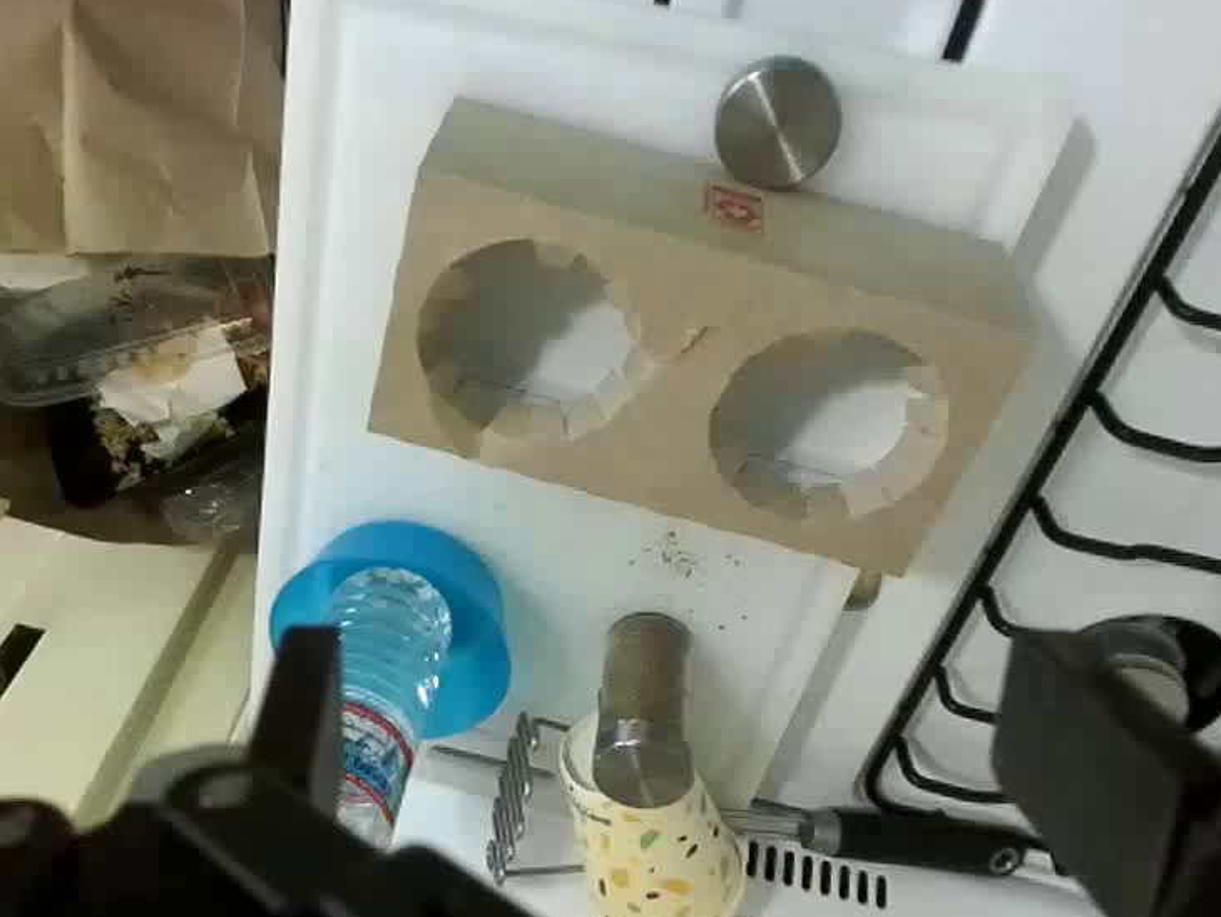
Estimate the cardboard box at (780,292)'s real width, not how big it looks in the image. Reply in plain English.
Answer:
121 millimetres, roughly.
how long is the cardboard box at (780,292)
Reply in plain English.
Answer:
I'd guess 212 millimetres.
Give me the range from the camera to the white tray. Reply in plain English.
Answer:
Estimated at 457 millimetres.
